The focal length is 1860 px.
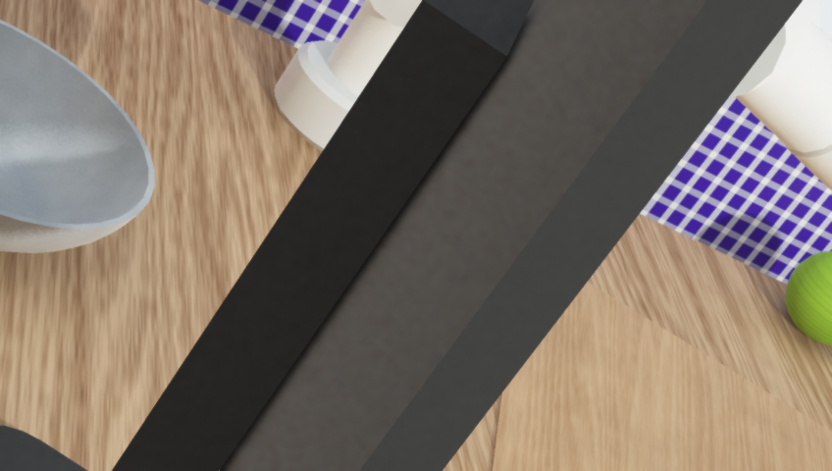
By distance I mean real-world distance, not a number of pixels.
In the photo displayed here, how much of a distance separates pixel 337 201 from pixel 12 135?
1.328ft

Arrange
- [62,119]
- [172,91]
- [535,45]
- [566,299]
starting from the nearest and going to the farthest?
[566,299]
[535,45]
[62,119]
[172,91]

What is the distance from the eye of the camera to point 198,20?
1090mm

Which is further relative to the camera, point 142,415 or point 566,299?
point 142,415

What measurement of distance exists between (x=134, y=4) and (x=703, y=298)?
1.324 ft

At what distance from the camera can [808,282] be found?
1.207m

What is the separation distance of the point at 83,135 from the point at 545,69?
1.771 ft

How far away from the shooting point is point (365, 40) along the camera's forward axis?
1.028 m

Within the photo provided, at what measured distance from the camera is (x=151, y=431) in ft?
1.699

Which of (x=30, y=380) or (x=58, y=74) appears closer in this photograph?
(x=30, y=380)

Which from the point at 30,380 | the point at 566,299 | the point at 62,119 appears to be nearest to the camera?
the point at 566,299

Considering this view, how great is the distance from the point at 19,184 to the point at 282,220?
0.374 m

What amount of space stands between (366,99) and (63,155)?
407 millimetres

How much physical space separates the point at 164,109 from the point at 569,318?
25.5 cm

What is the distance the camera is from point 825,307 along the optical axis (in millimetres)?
1199

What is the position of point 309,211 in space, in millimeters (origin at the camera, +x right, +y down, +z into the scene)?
(-28, -6, 483)

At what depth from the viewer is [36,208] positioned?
0.823 m

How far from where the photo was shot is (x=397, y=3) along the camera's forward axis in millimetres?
1004

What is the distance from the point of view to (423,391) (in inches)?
8.57

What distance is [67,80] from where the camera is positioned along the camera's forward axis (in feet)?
2.814

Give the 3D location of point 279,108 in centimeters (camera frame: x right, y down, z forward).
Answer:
(-7.7, -7.2, 105.3)

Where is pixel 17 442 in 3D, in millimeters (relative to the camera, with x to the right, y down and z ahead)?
(-146, 76, 681)
